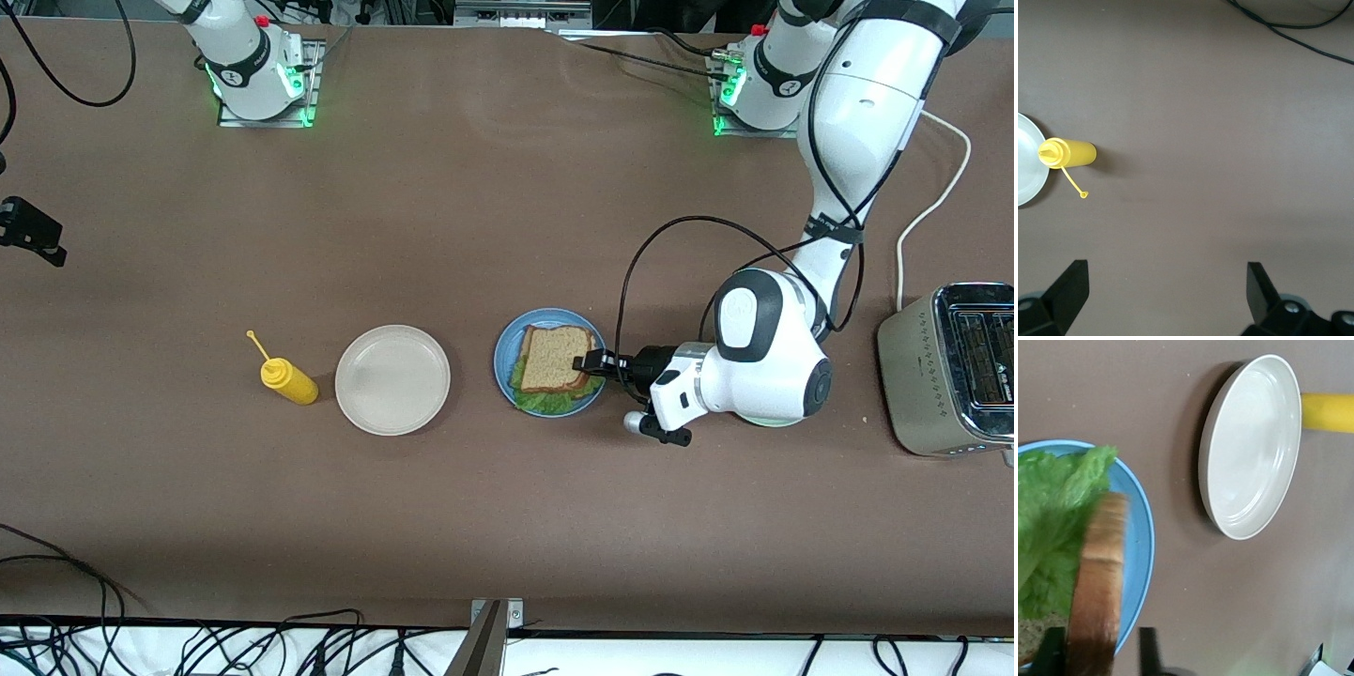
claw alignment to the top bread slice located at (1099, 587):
0 in to the left, then 1 in up
